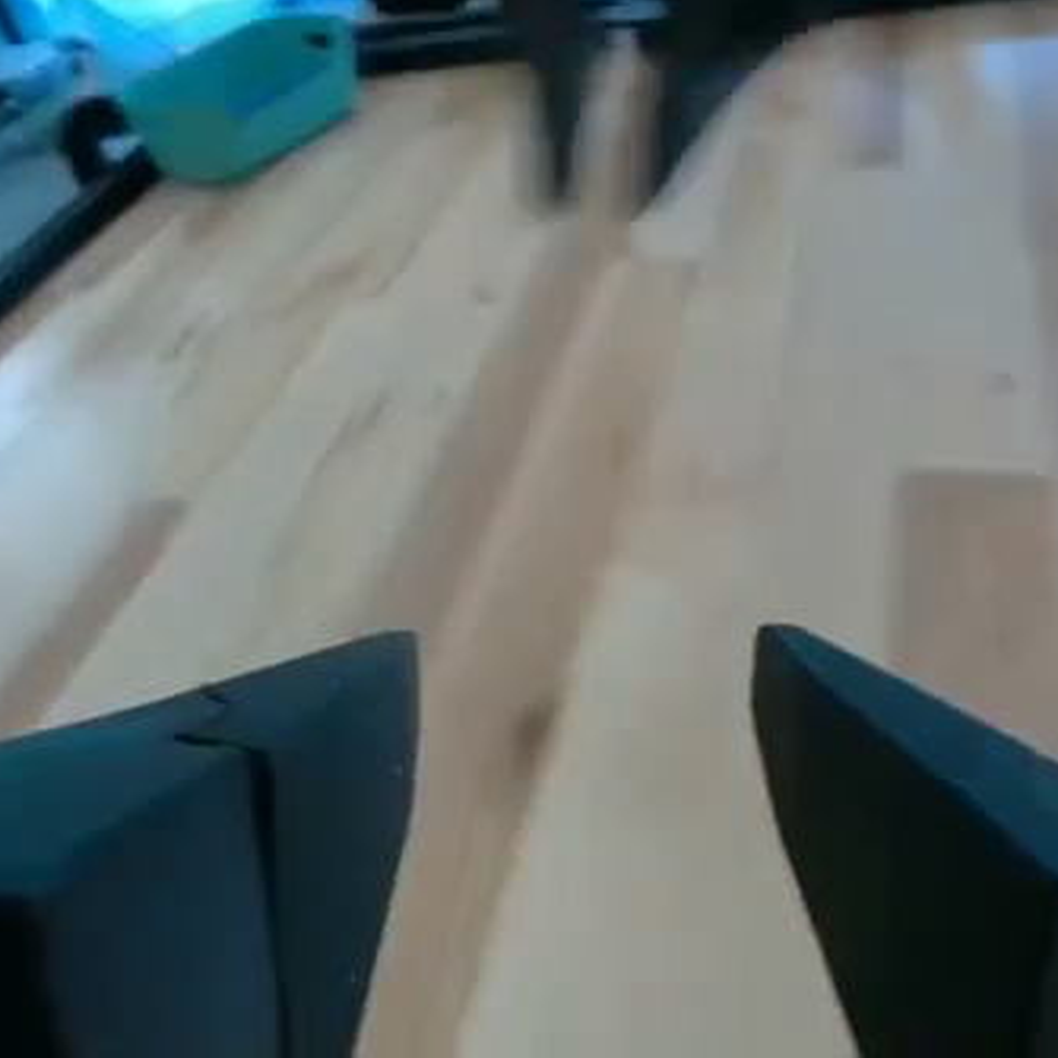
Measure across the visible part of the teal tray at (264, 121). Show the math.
Physical size: about 15.8 cm
Edges: (147, 148), (353, 49)
Apparent size = sqrt((353 - 147)^2 + (148 - 49)^2) = 229 px
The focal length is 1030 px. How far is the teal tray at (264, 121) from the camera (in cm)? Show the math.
Depth = focal length * physical size / apparent size = 1030 * 15.8 / 229 = 71.1 cm
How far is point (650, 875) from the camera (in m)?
0.26
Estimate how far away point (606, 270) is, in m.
0.50
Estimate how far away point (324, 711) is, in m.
0.08
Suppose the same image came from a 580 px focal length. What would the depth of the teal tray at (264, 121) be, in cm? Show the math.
Depth = focal length * physical size / apparent size = 580 * 15.8 / 229 = 40.0 cm
